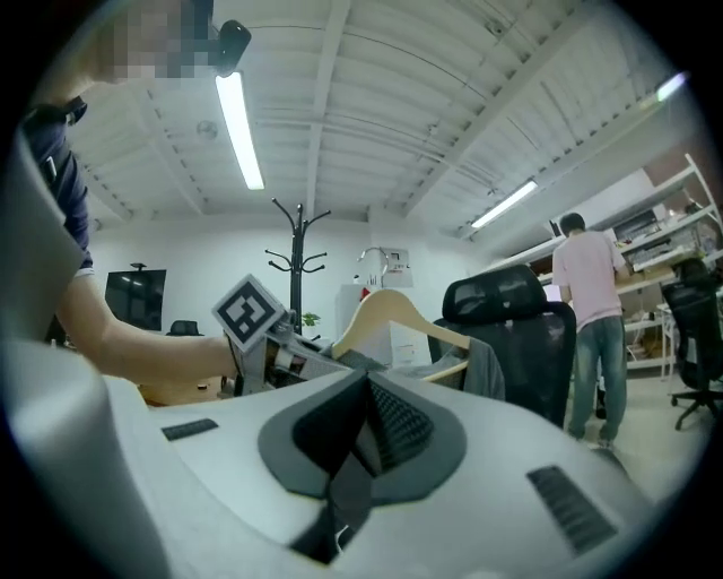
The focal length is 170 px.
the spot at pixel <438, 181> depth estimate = 6.0 ft
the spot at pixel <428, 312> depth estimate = 7.6 ft
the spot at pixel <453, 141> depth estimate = 4.6 ft
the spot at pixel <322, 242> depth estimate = 7.4 ft
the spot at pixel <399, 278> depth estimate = 7.5 ft
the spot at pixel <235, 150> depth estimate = 3.3 ft
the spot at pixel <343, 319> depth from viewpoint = 5.3 ft
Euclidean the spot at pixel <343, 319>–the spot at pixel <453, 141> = 7.3 ft
